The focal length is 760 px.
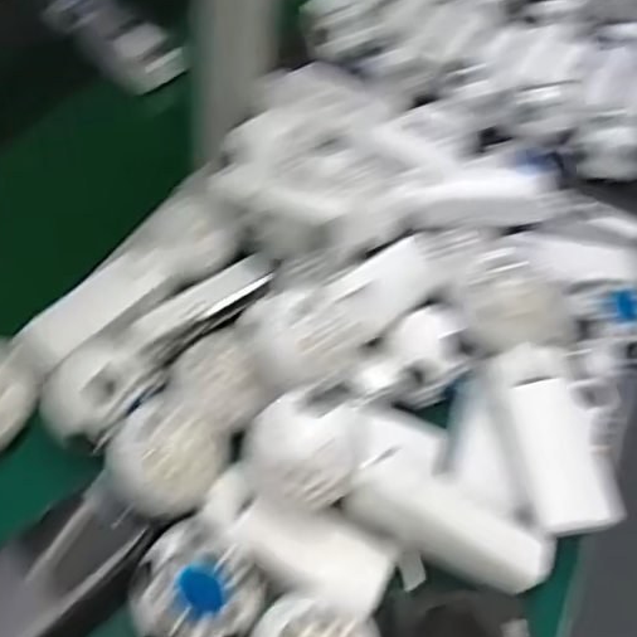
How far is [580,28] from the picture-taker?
79.8cm

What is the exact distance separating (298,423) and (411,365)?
4.25 inches

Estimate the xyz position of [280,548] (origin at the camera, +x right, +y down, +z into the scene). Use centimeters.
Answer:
(-2.2, 12.4, 42.7)

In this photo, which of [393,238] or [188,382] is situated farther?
[393,238]

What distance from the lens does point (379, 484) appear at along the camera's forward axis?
446mm

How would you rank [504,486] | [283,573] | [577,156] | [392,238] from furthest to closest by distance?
[577,156], [392,238], [504,486], [283,573]

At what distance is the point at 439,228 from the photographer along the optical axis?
562mm

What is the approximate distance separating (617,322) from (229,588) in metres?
0.323

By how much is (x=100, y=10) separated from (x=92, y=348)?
17.38 inches

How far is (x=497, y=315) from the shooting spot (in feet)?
1.618

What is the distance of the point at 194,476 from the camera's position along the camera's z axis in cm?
44.4

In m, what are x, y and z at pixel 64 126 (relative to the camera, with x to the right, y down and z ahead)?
(-0.249, -0.188, 0.718)

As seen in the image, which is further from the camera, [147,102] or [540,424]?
[147,102]

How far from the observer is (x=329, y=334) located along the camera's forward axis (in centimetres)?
46.6

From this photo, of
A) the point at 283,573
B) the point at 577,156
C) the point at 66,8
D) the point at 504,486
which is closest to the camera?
the point at 283,573

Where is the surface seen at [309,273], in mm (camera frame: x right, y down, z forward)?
(-7, -32, 536)

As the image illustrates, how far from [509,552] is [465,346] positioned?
12.5 centimetres

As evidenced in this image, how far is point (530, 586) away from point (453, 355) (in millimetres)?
138

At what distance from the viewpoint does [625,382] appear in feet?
1.747

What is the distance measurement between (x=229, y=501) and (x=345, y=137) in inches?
12.02

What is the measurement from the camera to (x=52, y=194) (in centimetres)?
71.0

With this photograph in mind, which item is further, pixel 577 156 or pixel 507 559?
pixel 577 156

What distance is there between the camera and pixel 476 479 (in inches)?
18.88
